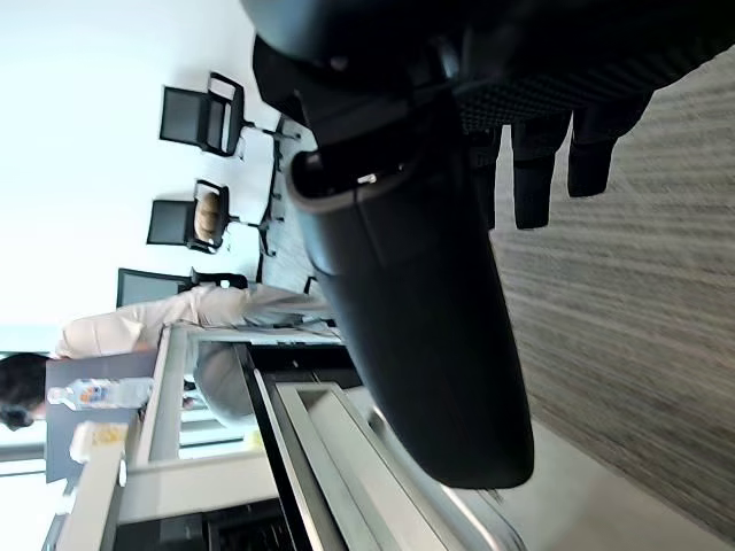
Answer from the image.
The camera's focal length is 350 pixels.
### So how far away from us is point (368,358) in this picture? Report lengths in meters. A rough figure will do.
Around 0.06 meters.

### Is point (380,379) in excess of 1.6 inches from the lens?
yep

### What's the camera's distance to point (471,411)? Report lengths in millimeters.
About 67 millimeters.

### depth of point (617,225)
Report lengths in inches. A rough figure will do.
Point (617,225) sits about 25 inches away.

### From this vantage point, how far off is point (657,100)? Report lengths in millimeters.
That's 607 millimeters.

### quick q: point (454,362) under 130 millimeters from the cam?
yep

